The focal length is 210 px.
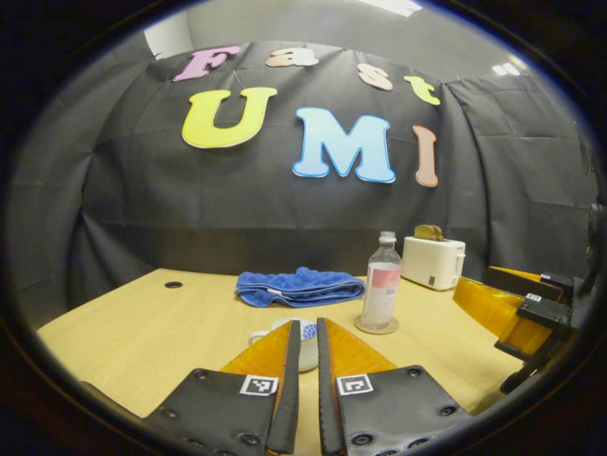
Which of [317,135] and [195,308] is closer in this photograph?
[195,308]

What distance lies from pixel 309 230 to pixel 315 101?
57.7 cm

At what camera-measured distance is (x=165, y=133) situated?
1.809 feet

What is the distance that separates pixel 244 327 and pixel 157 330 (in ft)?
0.582

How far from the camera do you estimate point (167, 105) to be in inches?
21.56

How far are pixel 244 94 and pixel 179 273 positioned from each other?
0.808 m

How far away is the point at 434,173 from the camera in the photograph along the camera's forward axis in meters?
0.678

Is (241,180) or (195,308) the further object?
(241,180)

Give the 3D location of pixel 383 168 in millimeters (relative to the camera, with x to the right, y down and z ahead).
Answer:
(293, -250, 677)

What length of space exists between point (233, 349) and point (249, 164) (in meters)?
0.602

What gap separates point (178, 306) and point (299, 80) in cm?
99.9

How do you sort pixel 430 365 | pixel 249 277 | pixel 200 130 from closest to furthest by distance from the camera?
1. pixel 430 365
2. pixel 249 277
3. pixel 200 130

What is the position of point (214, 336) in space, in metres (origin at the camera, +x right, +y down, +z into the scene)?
(-0.162, 0.218, 0.288)

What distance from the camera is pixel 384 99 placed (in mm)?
685

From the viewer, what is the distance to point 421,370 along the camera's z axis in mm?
56

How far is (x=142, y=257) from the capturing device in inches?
23.29

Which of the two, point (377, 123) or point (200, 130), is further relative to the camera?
point (377, 123)

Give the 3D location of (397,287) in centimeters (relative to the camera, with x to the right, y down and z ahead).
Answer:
(17.0, 12.1, 32.5)

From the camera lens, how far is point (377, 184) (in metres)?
0.688

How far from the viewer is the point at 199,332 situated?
0.962 ft

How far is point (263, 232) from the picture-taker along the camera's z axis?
2.136 feet

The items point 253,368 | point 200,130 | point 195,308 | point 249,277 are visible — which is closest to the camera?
point 253,368

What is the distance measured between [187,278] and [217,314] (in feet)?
0.925
